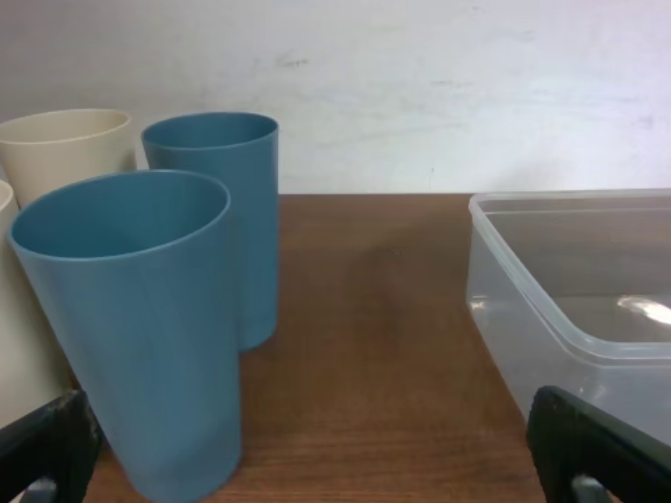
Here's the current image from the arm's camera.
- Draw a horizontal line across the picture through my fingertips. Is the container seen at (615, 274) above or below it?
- Above
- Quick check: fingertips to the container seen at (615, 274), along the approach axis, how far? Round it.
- About 11 inches
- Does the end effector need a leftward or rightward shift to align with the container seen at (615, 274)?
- Right
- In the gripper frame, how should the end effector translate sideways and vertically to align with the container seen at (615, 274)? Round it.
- Right by 11 inches, down by 5 inches
